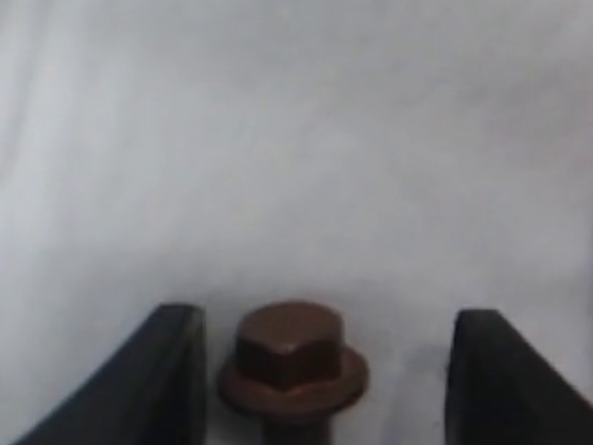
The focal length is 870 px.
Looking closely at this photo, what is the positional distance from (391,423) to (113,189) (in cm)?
5.7

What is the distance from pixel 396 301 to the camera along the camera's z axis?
0.135 m

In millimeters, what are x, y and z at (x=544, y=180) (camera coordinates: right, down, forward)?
(40, -7, 138)

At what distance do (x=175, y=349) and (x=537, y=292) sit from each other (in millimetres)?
66

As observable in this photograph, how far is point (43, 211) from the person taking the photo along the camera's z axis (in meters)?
0.118

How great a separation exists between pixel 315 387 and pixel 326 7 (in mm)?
53

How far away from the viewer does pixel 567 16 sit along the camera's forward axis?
0.133m

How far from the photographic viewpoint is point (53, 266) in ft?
0.392

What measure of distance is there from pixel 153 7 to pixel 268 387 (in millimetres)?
53

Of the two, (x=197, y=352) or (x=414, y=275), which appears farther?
(x=414, y=275)

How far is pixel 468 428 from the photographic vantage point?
10.7cm

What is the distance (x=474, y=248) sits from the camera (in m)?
0.137

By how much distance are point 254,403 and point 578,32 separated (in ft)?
0.248

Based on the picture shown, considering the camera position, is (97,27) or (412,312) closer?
(97,27)

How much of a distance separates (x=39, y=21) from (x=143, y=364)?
0.047m

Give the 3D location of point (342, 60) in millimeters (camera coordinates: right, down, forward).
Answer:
(7, -24, 125)

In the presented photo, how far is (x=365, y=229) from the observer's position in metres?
0.131

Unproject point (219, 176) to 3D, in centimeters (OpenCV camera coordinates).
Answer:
(-1.1, -0.7, 12.3)

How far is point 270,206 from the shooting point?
0.414 feet

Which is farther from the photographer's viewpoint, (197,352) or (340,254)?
(340,254)

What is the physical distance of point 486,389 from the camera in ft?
0.323
